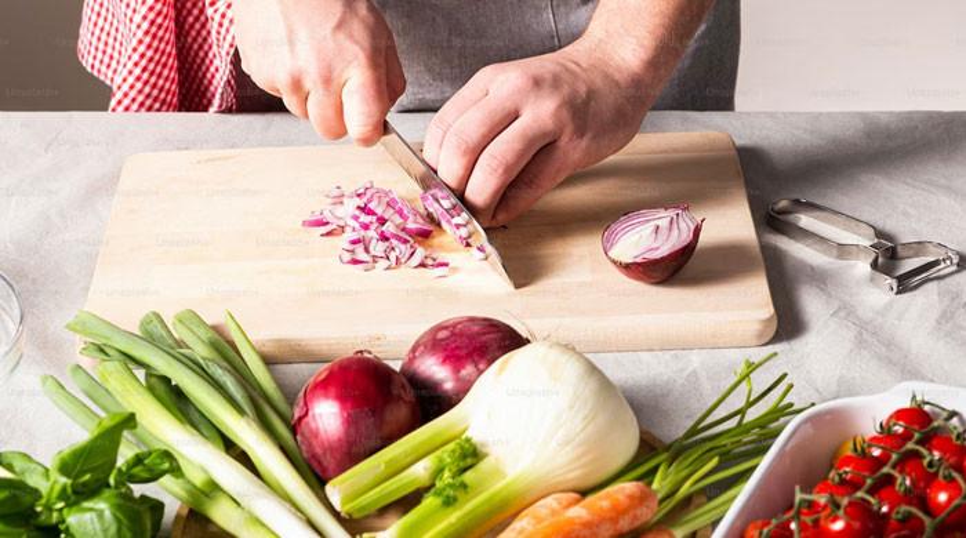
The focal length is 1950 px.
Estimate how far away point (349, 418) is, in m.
1.039
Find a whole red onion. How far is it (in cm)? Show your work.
Pixel: (454, 359)
Edge pixels: (416, 389), (504, 323)
Span in pixels = √((504 - 416)² + (389 - 323)²) = 110 px
Physical span ≈ 6.1 cm
Distance = focal length · physical span / span in pixels = 1950 · 6.1 / 110 = 108.1 cm
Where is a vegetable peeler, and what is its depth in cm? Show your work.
Pixel: (864, 244)
Edge pixels: (769, 211), (954, 271)
Span in pixels = √((954 - 769)² + (271 - 211)²) = 194 px
Physical span ≈ 12.3 cm
Distance = focal length · physical span / span in pixels = 1950 · 12.3 / 194 = 123.6 cm
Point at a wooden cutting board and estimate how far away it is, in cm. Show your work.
Pixel: (347, 309)
Edge pixels: (104, 248), (761, 260)
Span in pixels = √((761 - 104)² + (260 - 248)²) = 657 px
Physical span ≈ 41.4 cm
Distance = focal length · physical span / span in pixels = 1950 · 41.4 / 657 = 122.9 cm
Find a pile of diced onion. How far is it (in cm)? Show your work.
Pixel: (385, 228)
Edge pixels: (309, 215), (485, 250)
Span in pixels = √((485 - 309)² + (250 - 215)²) = 179 px
Physical span ≈ 11.5 cm
Distance = focal length · physical span / span in pixels = 1950 · 11.5 / 179 = 125.3 cm
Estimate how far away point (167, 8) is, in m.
1.397
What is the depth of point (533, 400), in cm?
103.1
